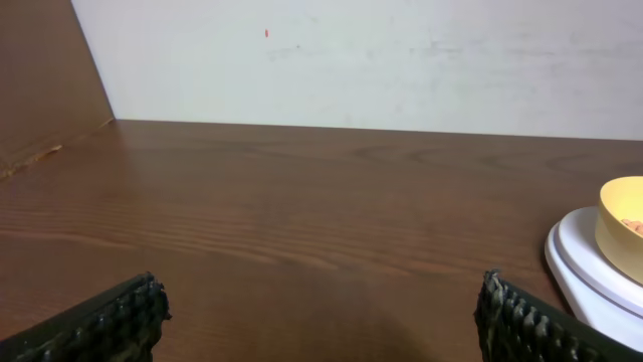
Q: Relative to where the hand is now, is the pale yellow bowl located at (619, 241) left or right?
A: Right
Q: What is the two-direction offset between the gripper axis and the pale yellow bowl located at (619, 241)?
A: Right 23.5 cm; down 8.4 cm
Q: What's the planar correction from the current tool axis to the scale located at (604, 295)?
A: Right 22.3 cm; down 12.2 cm
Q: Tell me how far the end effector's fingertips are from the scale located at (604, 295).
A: Around 28.2 cm
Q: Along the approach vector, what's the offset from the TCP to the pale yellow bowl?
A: Around 13.9 cm
